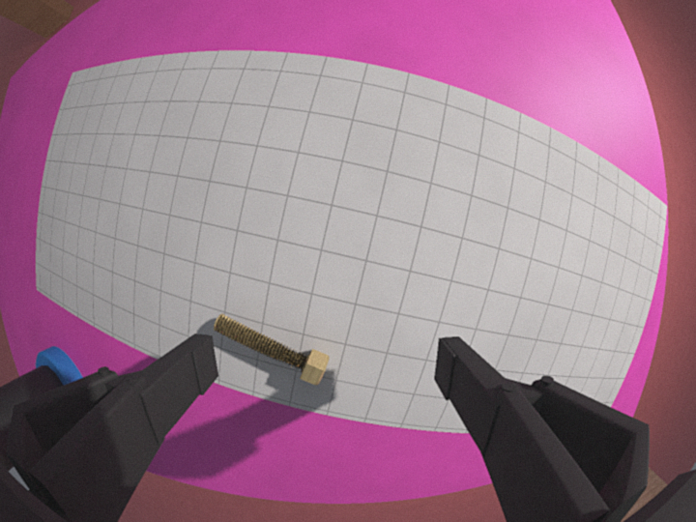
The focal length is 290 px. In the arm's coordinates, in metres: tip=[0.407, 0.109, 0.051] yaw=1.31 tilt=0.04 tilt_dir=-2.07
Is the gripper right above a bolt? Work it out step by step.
Bolt: pixel (274, 350)
Where the gripper would land: (331, 328)
Offset right in the image ≈ -0.032 m
Offset up in the image ≈ -0.009 m
Image right, in the arm's axes = (cos(yaw), sin(yaw)) = (cos(1.31), sin(1.31)) = (0.258, 0.966)
Image up, in the arm's axes = (-sin(yaw), cos(yaw)) = (-0.966, 0.258)
Move = offset right × image right + offset up × image up = -0.032 × (0.258, 0.966) + (-0.009) × (-0.966, 0.258) = (0.000, -0.033) m
New position = tip + move = (0.407, 0.109) + (0.000, -0.033) = (0.407, 0.076) m
Length of the move = √(0.000² + (-0.033)²) = 0.033 m
Lined up (within 0.02 m)? 0.033 ≥ 0.02, so no
